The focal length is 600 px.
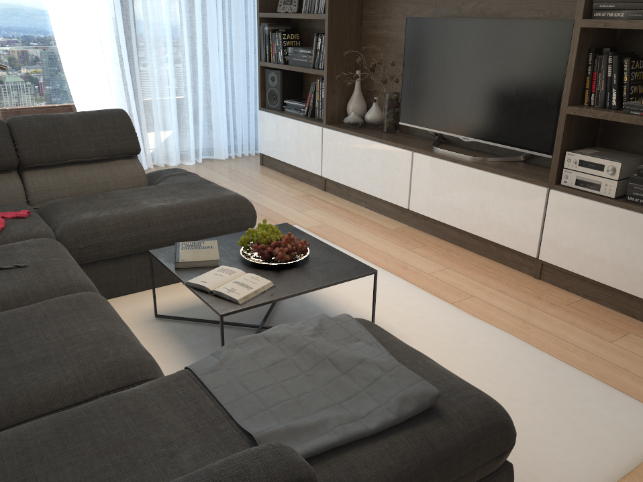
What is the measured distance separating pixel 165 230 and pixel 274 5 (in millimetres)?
2955

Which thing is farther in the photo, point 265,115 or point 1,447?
point 265,115

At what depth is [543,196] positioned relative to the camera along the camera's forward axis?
10.0ft

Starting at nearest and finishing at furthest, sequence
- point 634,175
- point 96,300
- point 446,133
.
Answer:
point 96,300
point 634,175
point 446,133

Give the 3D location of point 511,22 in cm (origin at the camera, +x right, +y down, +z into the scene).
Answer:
(103, -119, 324)

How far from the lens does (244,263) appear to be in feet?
8.07

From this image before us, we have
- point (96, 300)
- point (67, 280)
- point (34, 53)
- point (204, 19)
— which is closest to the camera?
point (96, 300)

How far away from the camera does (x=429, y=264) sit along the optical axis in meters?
3.37

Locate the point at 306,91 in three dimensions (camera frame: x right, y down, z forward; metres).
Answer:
(-0.13, -1.31, 5.21)

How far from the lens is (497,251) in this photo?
3.41 meters

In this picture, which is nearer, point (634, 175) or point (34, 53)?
point (634, 175)

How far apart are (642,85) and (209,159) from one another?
3847 millimetres

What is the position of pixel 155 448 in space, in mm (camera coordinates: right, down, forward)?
(-365, 456, 1307)

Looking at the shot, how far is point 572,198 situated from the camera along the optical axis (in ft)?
9.57

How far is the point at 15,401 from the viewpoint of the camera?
58.1 inches

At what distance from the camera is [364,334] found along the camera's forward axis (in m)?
1.74

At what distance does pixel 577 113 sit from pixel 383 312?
132cm

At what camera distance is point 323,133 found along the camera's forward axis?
14.9 feet

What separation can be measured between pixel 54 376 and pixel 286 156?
3680 mm

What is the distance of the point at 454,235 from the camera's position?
3658 millimetres

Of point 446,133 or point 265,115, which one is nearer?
point 446,133

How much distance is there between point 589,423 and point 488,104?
2.01 meters

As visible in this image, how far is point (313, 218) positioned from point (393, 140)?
0.76 m
